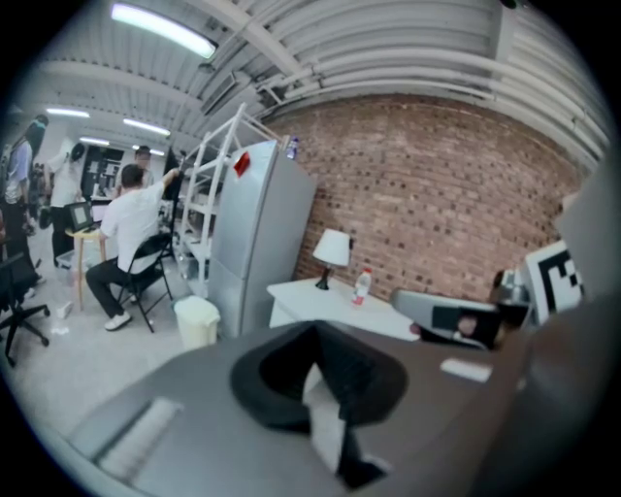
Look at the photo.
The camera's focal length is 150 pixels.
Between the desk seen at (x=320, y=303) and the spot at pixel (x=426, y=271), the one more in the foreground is the desk seen at (x=320, y=303).
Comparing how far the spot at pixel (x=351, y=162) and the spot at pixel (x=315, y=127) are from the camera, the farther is the spot at pixel (x=315, y=127).
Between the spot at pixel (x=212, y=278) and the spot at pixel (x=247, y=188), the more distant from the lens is the spot at pixel (x=212, y=278).
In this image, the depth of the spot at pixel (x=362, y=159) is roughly 104.3 cm.
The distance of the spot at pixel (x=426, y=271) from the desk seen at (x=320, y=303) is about 72.9 cm.
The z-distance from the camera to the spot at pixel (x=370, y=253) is 101.7 cm.
